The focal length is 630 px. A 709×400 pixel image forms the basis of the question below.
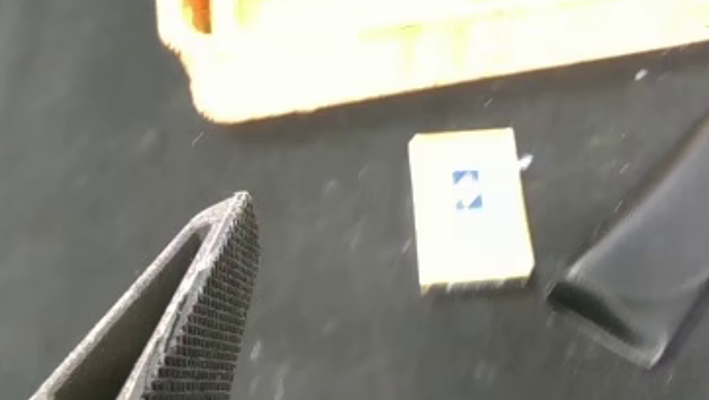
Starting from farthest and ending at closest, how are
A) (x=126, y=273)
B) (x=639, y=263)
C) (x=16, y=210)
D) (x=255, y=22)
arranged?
(x=255, y=22) → (x=16, y=210) → (x=126, y=273) → (x=639, y=263)

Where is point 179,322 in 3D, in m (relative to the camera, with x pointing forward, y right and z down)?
(0.095, -0.025, 0.018)

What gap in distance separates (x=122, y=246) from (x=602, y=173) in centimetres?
29.7

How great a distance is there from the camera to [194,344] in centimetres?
9.8

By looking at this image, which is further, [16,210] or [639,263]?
[16,210]

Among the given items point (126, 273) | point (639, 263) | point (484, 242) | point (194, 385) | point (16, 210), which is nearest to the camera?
point (194, 385)

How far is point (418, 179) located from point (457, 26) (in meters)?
0.100

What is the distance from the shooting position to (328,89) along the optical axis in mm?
427

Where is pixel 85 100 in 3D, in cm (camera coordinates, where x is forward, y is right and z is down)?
(46.3, -18.2, -6.7)

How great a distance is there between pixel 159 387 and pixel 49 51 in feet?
1.532

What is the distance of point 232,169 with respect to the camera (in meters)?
0.419

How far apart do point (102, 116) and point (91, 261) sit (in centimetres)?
11.2

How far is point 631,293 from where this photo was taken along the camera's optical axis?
1.036ft

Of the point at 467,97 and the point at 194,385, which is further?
the point at 467,97

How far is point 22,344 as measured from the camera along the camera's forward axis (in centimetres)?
36.7

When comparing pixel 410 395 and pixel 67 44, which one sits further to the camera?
pixel 67 44

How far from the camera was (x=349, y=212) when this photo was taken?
1.285 feet

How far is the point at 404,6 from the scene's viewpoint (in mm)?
385

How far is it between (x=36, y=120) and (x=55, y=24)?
9.2cm

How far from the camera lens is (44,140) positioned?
1.470 ft

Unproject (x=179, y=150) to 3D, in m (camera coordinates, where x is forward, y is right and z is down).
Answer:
(0.432, -0.112, -0.032)

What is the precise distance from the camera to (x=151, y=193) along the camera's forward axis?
0.415 metres

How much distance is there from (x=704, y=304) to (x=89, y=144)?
397 mm
